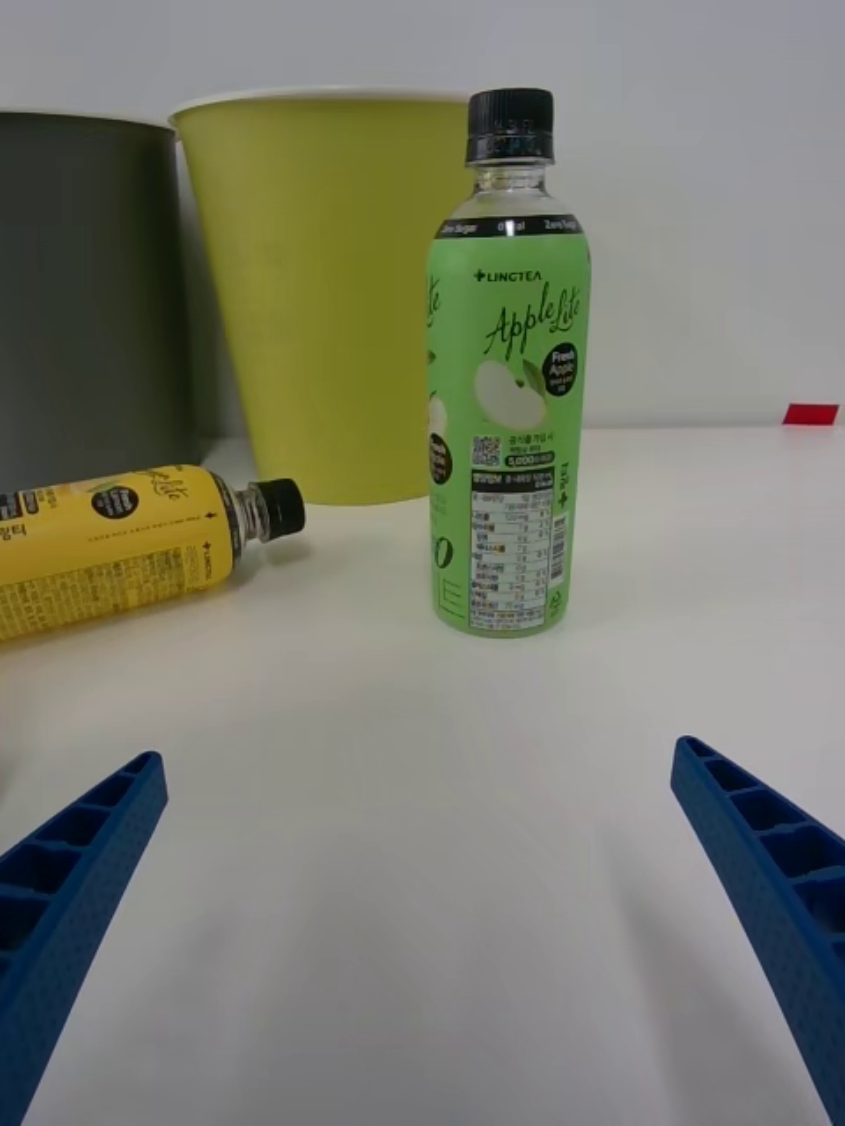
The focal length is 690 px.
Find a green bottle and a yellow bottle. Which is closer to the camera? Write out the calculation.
Green bottle: pixel (507, 379), depth ≈ 25.3 cm
Yellow bottle: pixel (134, 548), depth ≈ 30.9 cm
Compare the depths: 25.3 < 30.9
Closer: green bottle
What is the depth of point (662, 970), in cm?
16.9
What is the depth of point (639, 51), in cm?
48.2
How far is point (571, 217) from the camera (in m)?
0.245
